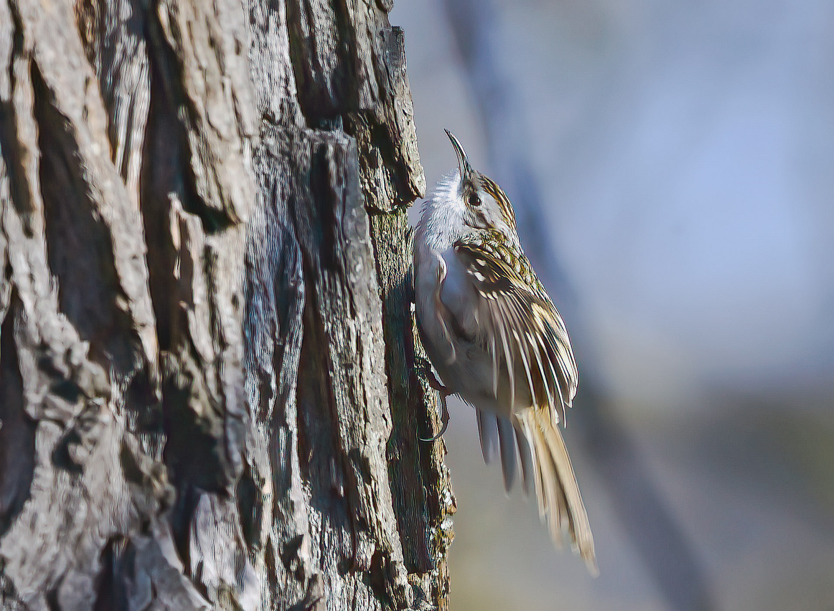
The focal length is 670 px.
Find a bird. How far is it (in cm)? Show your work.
Pixel: (497, 343)
Edges: (447, 129), (594, 573)
Size in the image = √((594 − 447)² + (573 − 129)²) = 468 px
Physical size ≈ 12.5 cm
Depth = focal length × physical size ÷ size in the image = 670 × 12.5 ÷ 468 = 17.9 cm
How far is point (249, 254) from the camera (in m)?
0.128
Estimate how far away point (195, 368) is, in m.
0.119
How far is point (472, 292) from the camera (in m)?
0.175
